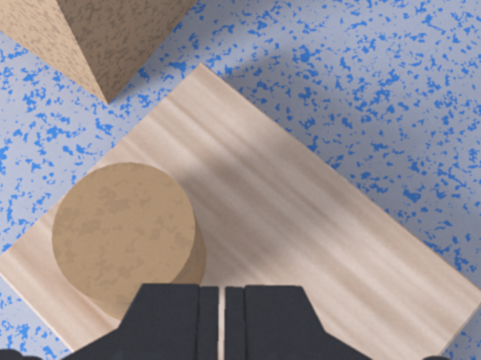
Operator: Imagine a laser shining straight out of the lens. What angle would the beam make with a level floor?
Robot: ~70°.
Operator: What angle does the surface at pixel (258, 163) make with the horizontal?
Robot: ~0°.
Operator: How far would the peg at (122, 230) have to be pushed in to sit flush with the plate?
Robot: ~2 cm.
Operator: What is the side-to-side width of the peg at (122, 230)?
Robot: ~3 cm.
